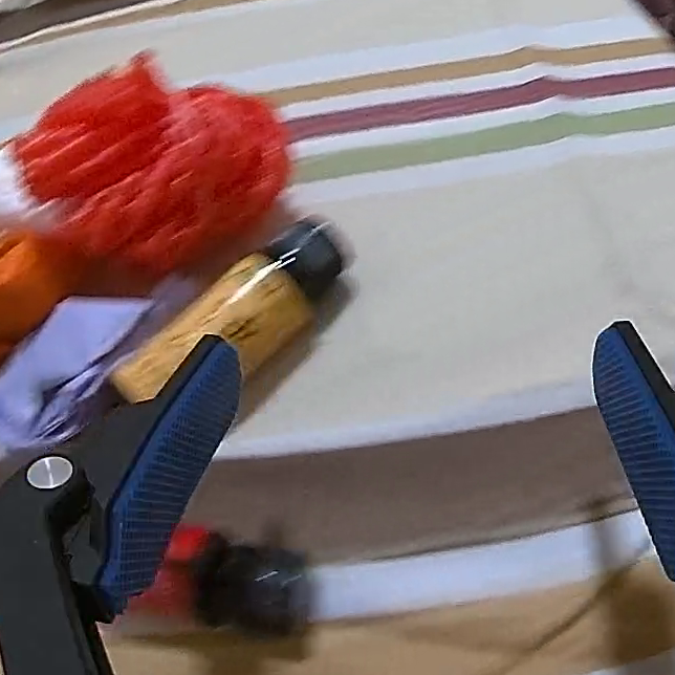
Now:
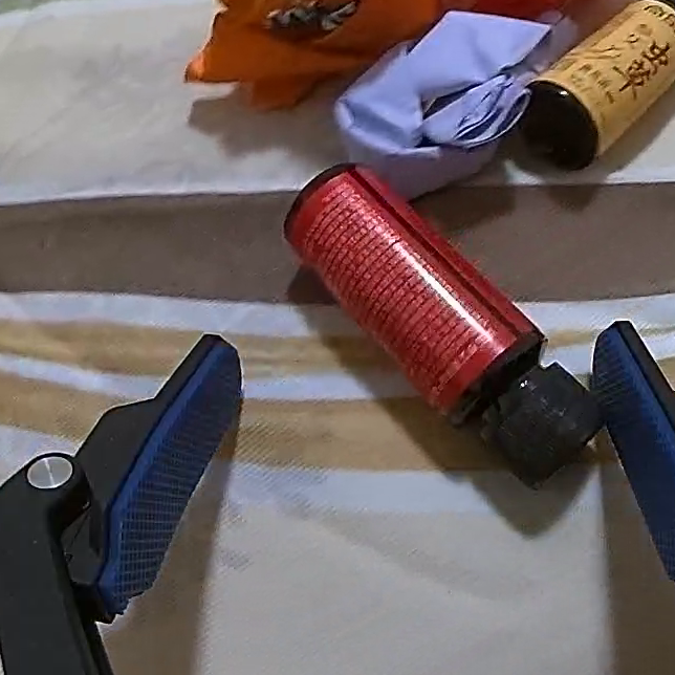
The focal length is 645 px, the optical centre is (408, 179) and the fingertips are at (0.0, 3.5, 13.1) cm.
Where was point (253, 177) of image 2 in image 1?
out of view
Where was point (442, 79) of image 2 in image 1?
[52, 371]
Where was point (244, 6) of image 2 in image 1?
out of view
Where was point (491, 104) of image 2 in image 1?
[73, 402]
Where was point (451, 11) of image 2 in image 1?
[67, 297]
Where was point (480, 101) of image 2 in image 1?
[68, 398]
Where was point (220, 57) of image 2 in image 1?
out of view
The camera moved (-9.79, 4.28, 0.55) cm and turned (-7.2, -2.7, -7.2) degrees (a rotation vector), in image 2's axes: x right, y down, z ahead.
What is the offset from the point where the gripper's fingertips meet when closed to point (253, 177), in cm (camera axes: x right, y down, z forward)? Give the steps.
In image 1: out of view, so can't triangulate
Estimated depth: about 15.4 cm
Right of the camera = (x - centre x) * depth / focal length = (253 - 408) * 15.4 / 645 = -3.7 cm
Down from the camera = (y - centre y) * depth / focal length = (177 - 179) * 15.4 / 645 = 0.0 cm
Offset = (right, down, depth) - fingertips = (-3.7, 0.0, 15.4) - (0.0, 3.5, 13.1) = (-3.7, -3.5, 2.3) cm
If I closed now, would that point be between the fingertips? no
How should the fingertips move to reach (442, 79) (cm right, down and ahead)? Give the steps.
In image 1: (52, 371)
Lens distortion: too large to triangulate
Estimated depth: about 14.7 cm
Right of the camera = (x - centre x) * depth / focal length = (442 - 408) * 14.7 / 645 = 0.8 cm
Down from the camera = (y - centre y) * depth / focal length = (79 - 179) * 14.7 / 645 = -2.3 cm
Offset = (right, down, depth) - fingertips = (0.8, -2.3, 14.7) - (0.0, 3.5, 13.1) = (0.8, -5.8, 1.6) cm
If I closed now, would that point be between the fingertips? no
